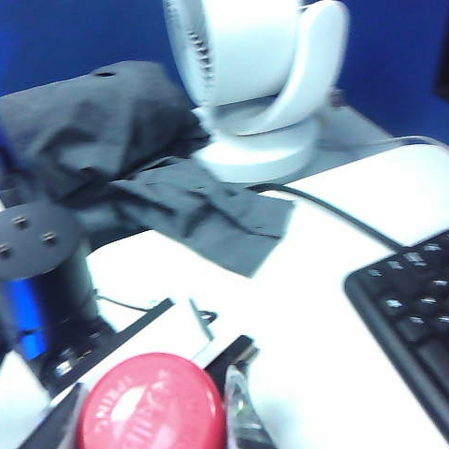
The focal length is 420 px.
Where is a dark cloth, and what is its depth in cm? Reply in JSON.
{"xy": [98, 131], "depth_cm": 45.3}
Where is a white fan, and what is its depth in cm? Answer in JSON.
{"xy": [266, 84], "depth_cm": 49.9}
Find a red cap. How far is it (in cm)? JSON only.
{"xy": [152, 398], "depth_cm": 9.2}
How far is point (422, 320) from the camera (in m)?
0.328
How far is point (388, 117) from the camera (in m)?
0.637
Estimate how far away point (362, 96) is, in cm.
68.3
